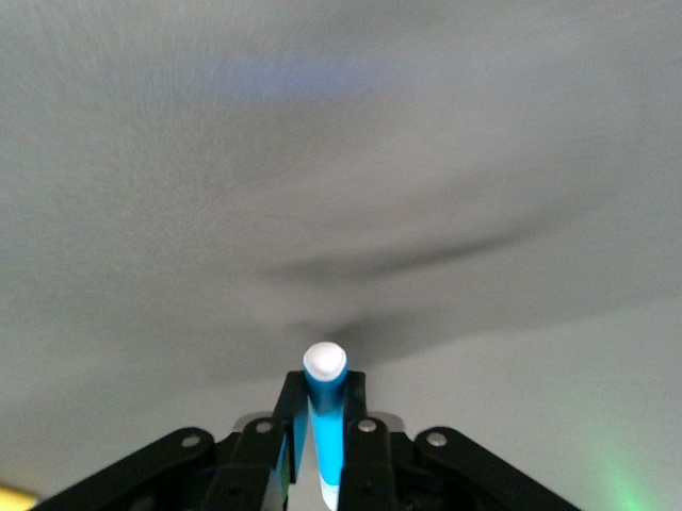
Input: In terms of distance to the camera, which is greater: the surface at [407, 65] or the blue marker seen at [325, 425]?
Output: the blue marker seen at [325, 425]
Input: depth from camera for the surface at [490, 381]
Round it.
Output: 20 cm
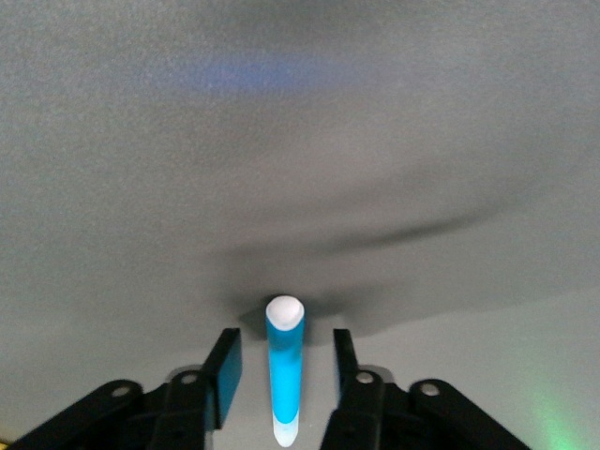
Input: In terms of distance to the camera, which is greater: the blue marker seen at [284, 370] or the surface at [6, 187]?
Output: the blue marker seen at [284, 370]
Input: depth from camera for the surface at [413, 192]
Round it.
Output: 11 cm
